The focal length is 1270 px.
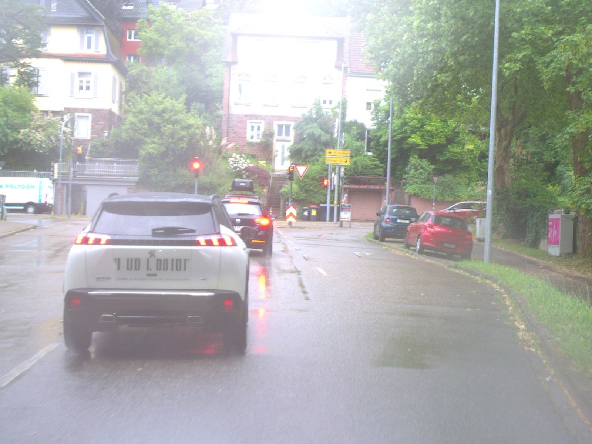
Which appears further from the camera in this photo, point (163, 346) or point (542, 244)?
point (542, 244)

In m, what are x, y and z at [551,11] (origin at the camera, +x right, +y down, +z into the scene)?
(6.93, -5.67, 34.27)

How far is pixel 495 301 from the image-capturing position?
20.4 m

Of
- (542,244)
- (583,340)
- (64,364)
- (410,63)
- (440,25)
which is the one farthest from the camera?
(542,244)

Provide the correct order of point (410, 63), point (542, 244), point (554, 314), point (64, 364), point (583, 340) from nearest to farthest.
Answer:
point (64, 364) → point (583, 340) → point (554, 314) → point (410, 63) → point (542, 244)

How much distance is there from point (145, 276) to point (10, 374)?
1453 mm

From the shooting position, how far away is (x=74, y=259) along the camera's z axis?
456 inches

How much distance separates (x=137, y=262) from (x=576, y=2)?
2564cm

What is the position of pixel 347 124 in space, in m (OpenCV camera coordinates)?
(3.23, -6.04, 79.29)

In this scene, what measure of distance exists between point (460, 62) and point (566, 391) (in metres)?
26.0

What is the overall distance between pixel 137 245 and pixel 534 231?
46.4m

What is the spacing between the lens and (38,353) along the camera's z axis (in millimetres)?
11686

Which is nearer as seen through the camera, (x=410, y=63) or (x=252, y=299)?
(x=252, y=299)

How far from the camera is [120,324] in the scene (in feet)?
37.5

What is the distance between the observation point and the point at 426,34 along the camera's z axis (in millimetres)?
39782

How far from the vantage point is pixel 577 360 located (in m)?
11.6

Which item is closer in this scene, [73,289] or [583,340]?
[73,289]

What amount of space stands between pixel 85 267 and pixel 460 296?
34.6ft

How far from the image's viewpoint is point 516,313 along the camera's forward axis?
17.7 m

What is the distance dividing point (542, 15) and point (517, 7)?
0.74 m

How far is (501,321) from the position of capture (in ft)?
54.5

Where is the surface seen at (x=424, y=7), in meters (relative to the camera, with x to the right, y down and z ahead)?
(4.10, -6.79, 40.27)

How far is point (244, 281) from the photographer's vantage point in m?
11.6
